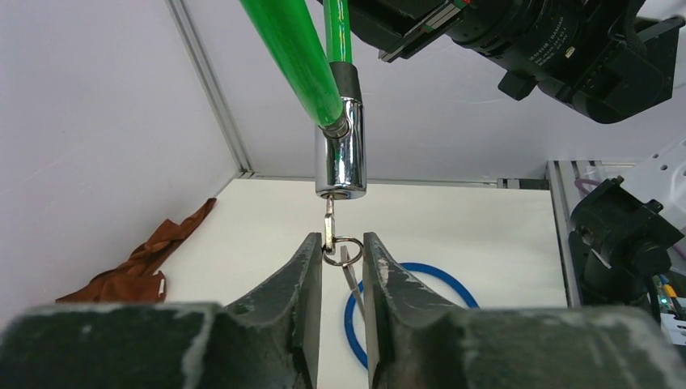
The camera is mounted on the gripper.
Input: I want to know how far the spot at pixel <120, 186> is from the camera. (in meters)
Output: 0.646 meters
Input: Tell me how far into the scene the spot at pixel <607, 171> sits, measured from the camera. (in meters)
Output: 0.630 meters
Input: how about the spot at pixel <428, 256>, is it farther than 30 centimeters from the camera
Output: yes
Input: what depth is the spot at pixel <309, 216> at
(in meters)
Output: 0.696 meters
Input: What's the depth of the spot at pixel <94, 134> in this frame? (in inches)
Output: 23.5 inches
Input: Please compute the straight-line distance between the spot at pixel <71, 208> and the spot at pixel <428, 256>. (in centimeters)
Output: 58.9 centimeters
